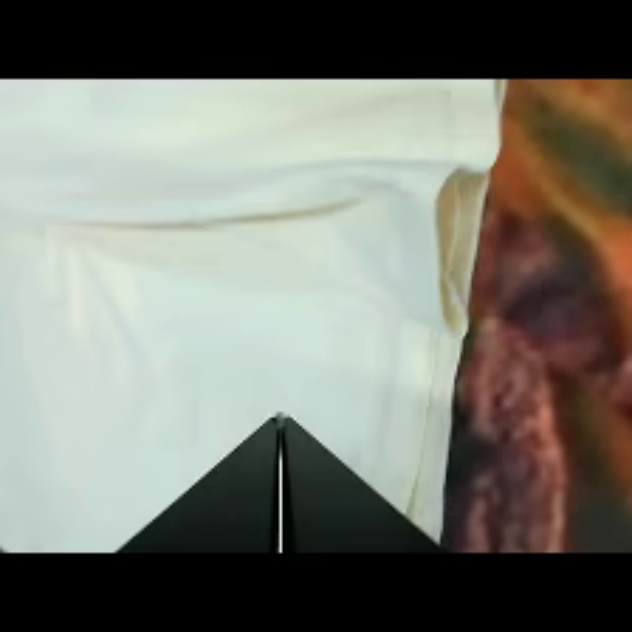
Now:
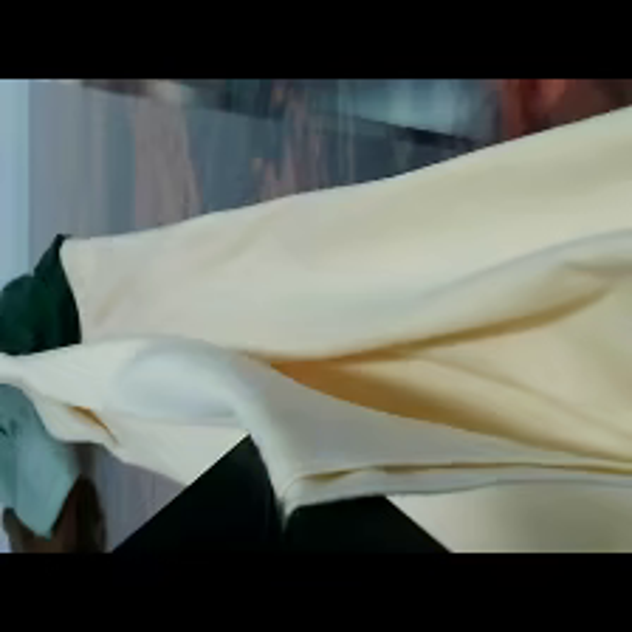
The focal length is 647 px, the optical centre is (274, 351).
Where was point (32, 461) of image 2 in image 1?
out of view
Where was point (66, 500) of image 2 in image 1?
out of view
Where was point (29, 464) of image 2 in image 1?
out of view
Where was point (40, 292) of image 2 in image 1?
out of view
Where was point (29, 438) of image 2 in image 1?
out of view
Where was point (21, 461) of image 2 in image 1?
out of view
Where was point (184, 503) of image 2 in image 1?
on the gripper
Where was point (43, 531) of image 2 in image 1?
out of view
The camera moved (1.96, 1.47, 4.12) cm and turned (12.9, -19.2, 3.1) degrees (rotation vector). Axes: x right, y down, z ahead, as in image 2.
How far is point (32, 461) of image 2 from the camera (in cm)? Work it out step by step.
Same point in image 1: out of view, so can't triangulate
Estimated depth ≈ 77.9 cm
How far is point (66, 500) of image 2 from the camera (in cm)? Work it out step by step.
Same point in image 1: out of view, so can't triangulate
Estimated depth ≈ 75.4 cm
